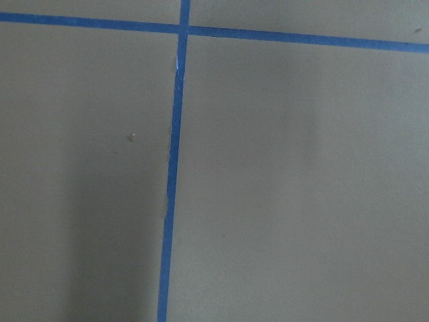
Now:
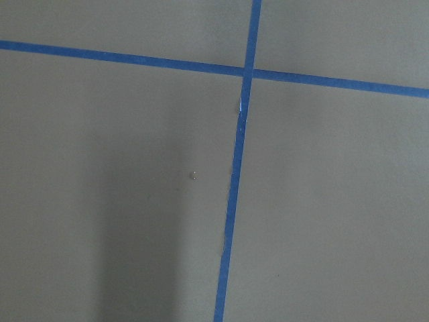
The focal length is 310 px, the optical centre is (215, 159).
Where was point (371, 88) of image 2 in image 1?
[309, 40]
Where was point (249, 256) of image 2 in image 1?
[193, 217]
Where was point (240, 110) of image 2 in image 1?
[177, 68]
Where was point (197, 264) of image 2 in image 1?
[140, 228]
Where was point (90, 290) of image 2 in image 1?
[31, 261]
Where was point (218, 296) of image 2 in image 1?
[163, 259]
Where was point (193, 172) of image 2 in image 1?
[131, 134]
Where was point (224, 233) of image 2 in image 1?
[167, 195]
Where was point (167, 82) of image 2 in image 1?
[100, 43]
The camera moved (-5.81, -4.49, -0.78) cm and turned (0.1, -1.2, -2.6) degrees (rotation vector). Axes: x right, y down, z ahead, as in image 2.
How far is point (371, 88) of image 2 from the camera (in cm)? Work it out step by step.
Match in image 1: (309, 40)
Lens distortion: small
With the camera's turn undone = (309, 40) rotated by (-0.1, 1.2, 2.6) degrees = (321, 44)
Disparity in x = 321 - 371 = -50 px
Pixels from centre = 321 - 215 = 106 px
Depth = (focal length * move right - pixels from centre * move ahead) / disparity = (310 * (-5.81) - 106 * (-0.78)) / (-50) = (-1801.1 - (-82.68)) / (-50) = -1718.42 / (-50) = 34.4 cm
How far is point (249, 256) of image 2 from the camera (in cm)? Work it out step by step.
Match in image 1: (193, 217)
Lens distortion: small
With the camera's turn undone = (193, 217) rotated by (-0.1, 1.2, 2.6) degrees = (197, 217)
Disparity in x = 197 - 249 = -52 px
Pixels from centre = 197 - 215 = -18 px
Depth = (focal length * move right - pixels from centre * move ahead) / disparity = (310 * (-5.81) - (-18) * (-0.78)) / (-52) = (-1801.1 - 14.04) / (-52) = -1815.14 / (-52) = 34.9 cm
